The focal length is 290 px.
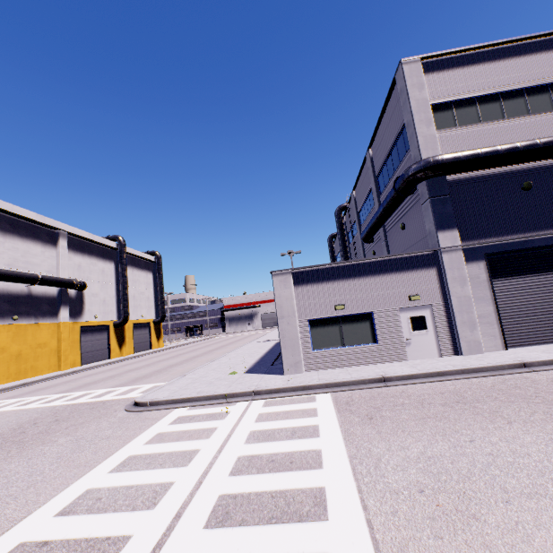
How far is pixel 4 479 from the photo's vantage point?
22.3 ft

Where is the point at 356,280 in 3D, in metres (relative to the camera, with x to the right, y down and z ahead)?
(3.86, 0.22, 13.79)

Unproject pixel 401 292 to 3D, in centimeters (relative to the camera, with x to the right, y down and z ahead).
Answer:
(594, 77, 1349)

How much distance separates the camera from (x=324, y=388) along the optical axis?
430 inches

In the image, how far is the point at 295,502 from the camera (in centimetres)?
463

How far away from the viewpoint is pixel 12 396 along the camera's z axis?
18880mm

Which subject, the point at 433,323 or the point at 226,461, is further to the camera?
the point at 433,323

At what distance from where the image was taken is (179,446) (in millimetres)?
7409

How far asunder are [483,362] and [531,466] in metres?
7.32

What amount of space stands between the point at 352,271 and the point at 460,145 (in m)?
8.22

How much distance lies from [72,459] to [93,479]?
6.15 feet

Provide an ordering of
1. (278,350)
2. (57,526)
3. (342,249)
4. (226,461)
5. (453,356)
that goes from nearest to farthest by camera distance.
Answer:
(57,526) → (226,461) → (453,356) → (278,350) → (342,249)

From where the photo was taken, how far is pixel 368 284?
13.7m

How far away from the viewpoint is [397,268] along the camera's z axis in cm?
1365

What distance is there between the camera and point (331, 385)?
10.9 meters

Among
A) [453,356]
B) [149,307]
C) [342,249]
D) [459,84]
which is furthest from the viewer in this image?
[149,307]

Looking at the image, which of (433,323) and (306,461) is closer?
(306,461)

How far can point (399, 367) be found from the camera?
1209cm

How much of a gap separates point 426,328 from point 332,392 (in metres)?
5.90

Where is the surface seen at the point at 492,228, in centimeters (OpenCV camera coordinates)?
(1019, -223, 1342)

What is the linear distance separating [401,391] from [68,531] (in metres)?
9.07

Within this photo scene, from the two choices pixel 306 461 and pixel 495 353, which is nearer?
pixel 306 461

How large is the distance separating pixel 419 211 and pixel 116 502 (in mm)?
16653
